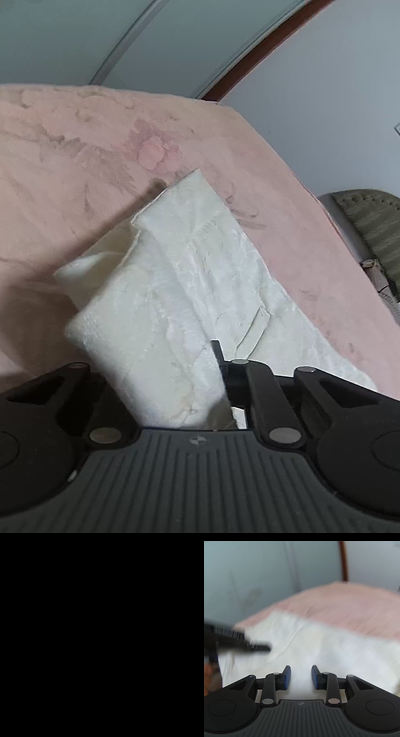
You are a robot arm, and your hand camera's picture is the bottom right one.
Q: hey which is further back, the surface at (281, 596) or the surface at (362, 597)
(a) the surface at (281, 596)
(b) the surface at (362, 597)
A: (a) the surface at (281, 596)
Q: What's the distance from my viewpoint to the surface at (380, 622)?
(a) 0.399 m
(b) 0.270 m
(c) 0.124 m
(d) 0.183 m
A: (b) 0.270 m
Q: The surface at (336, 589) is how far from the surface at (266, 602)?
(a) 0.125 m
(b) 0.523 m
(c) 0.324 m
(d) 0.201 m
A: (b) 0.523 m
